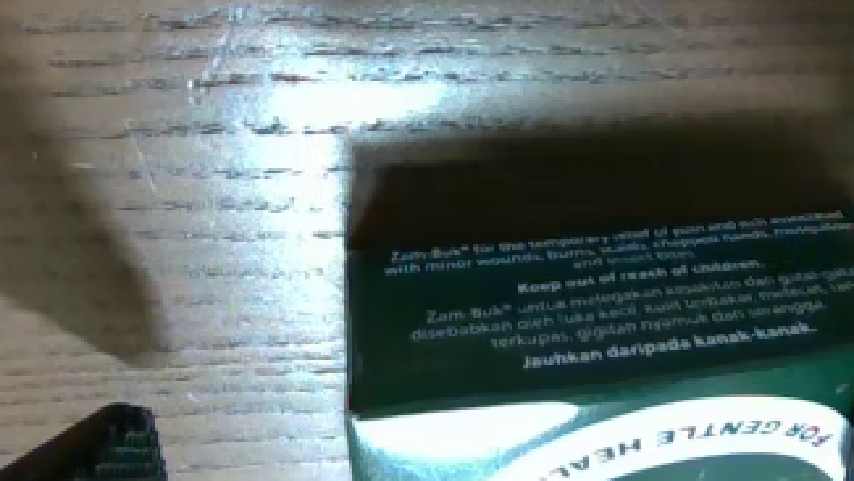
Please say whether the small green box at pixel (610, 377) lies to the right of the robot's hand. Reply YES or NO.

YES

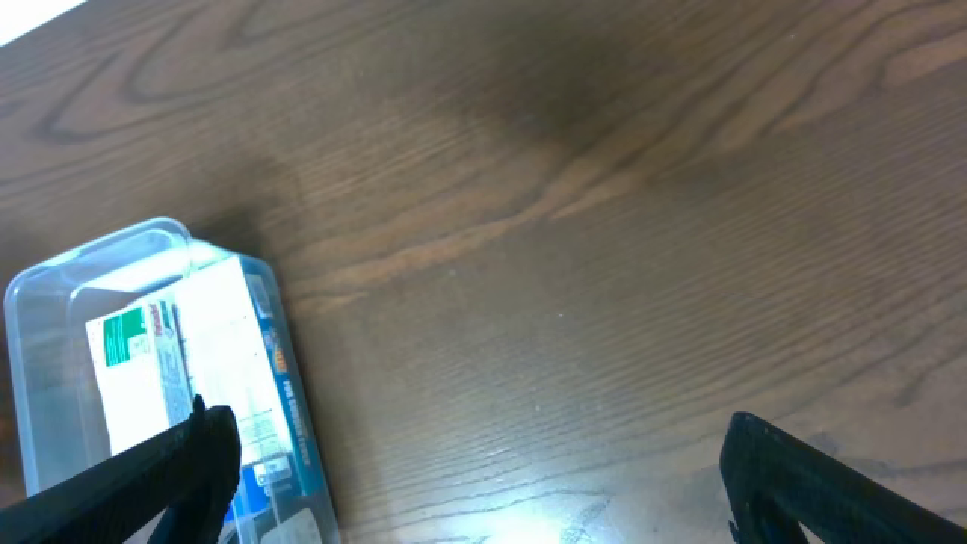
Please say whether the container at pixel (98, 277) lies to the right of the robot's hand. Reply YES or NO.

NO

